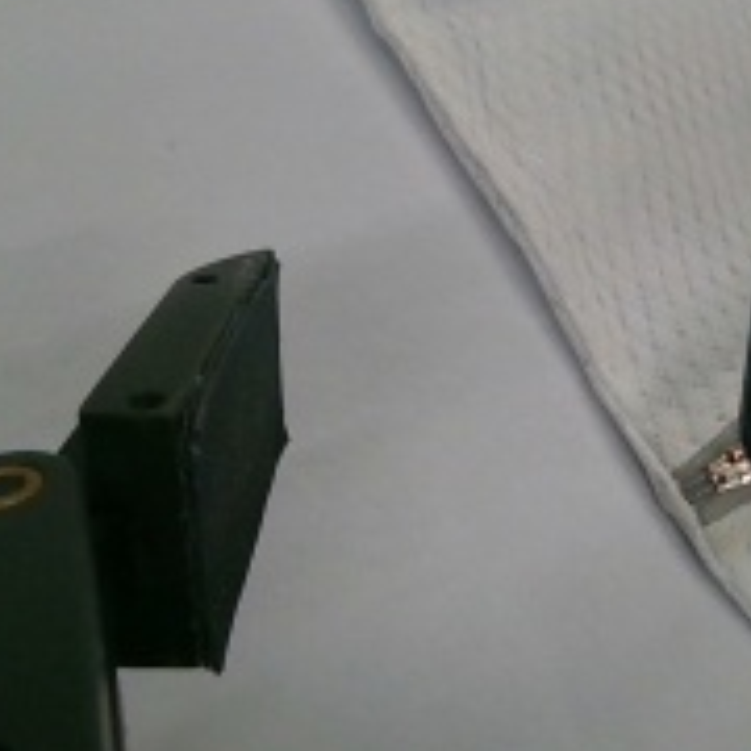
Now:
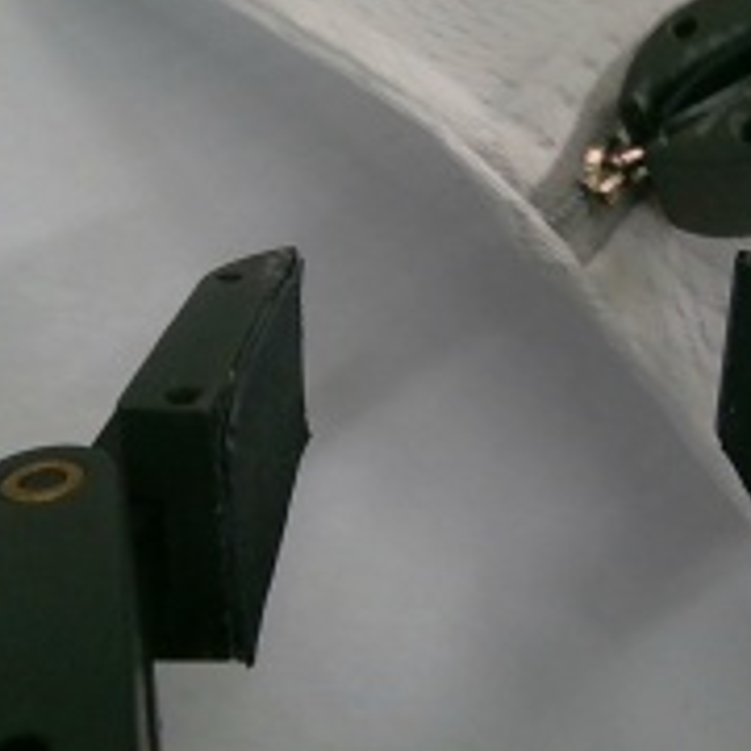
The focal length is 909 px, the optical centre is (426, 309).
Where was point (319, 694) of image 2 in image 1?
[579, 726]
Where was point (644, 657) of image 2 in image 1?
out of view
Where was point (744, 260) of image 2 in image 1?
on the gripper
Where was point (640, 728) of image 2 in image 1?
out of view
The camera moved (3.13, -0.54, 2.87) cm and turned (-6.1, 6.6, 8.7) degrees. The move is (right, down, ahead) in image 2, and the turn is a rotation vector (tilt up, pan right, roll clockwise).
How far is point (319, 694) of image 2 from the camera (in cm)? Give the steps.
Match in image 1: (579, 726)
Lens distortion: small
Corrected for the turn = (579, 726) rotated by (6.1, -6.6, -8.7) degrees = (520, 590)
Shift in x = 520 - 319 = 201 px
Pixels from centre = 520 - 426 = 94 px
Depth = (focal length * move right - pixels from centre * move ahead) / shift = (909 * 3.13 - 94 * 2.87) / 201 = (2845.17 - 269.78) / 201 = 2575.39 / 201 = 12.8 cm
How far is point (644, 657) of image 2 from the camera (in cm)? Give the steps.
Match in image 1: out of view, so can't triangulate
Depth by eye: about 14.7 cm
